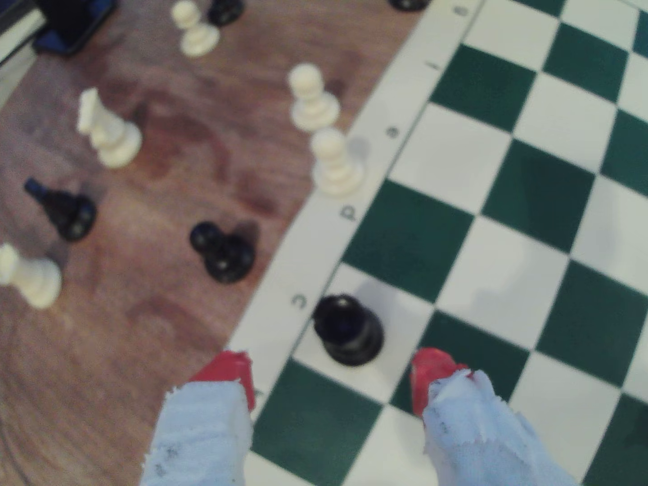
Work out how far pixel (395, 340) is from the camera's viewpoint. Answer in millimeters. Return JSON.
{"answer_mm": 183}
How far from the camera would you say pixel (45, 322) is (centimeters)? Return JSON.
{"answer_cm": 20.9}
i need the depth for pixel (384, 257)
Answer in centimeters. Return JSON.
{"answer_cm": 19.4}
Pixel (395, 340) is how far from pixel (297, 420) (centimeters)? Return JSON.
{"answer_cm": 4.3}
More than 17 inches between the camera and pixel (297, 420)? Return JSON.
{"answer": false}
